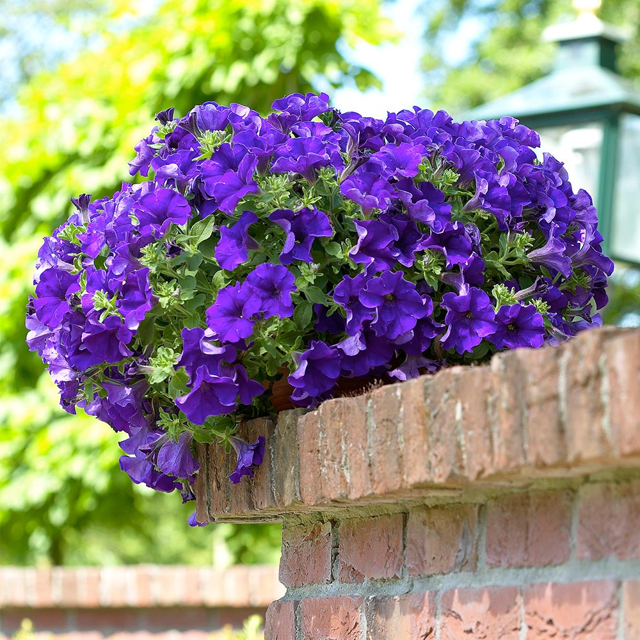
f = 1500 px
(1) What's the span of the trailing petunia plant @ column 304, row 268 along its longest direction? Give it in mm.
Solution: around 565mm
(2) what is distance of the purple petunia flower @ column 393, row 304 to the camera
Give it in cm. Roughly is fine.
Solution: around 143cm
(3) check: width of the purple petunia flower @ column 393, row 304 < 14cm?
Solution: yes
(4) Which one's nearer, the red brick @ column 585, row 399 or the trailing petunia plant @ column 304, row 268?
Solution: the red brick
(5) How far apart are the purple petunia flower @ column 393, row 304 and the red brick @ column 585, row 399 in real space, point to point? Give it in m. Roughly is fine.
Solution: around 0.33m
